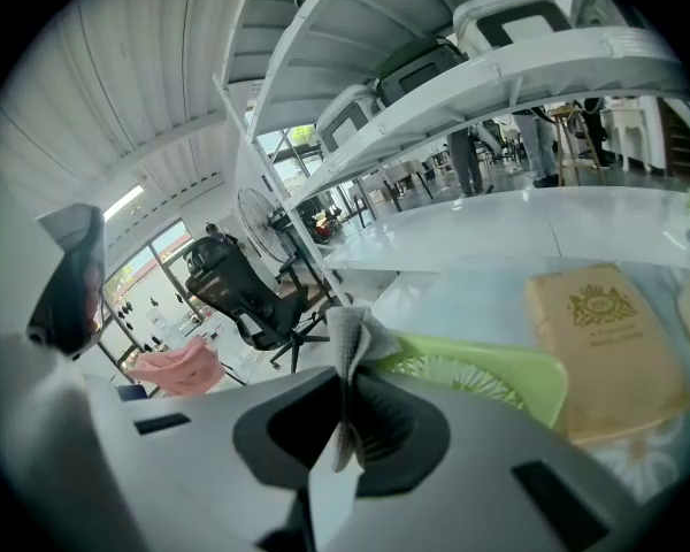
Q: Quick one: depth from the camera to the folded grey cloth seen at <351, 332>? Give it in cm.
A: 9.6 cm
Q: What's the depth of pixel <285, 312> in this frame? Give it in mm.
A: 1082 mm
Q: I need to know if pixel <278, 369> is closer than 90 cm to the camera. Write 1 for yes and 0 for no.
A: 0
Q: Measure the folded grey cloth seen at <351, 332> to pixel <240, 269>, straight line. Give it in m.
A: 0.987 m
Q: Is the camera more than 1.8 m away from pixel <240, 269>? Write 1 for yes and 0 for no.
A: 0
